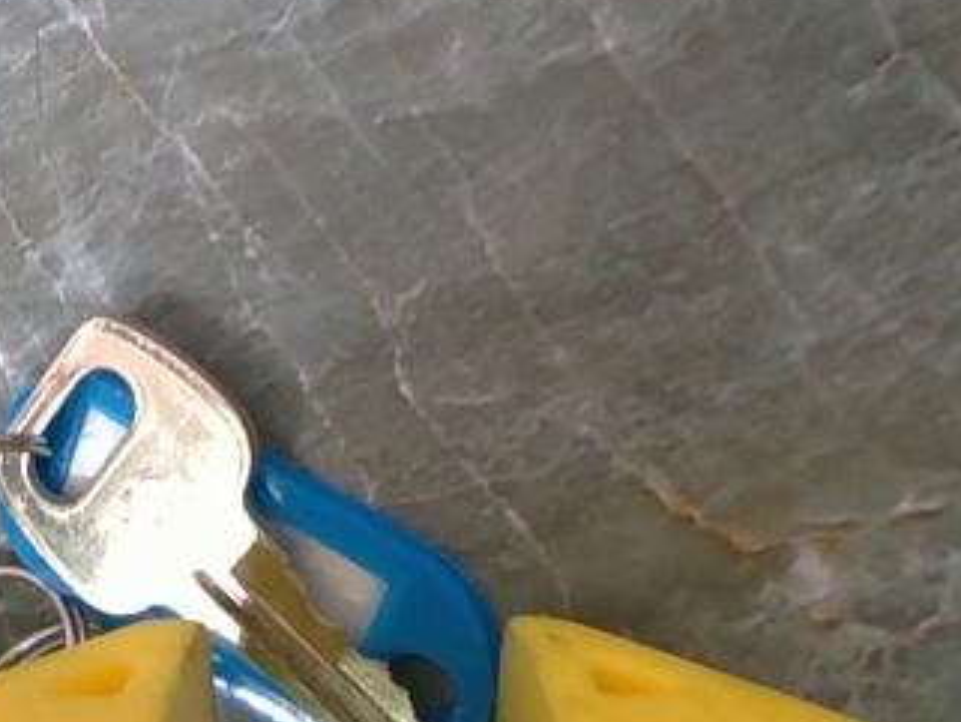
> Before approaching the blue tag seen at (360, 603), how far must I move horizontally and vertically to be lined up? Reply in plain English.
I'd say 0.000 m to the left and 0.004 m up.
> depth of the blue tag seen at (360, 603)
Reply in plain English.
About 0.094 m.
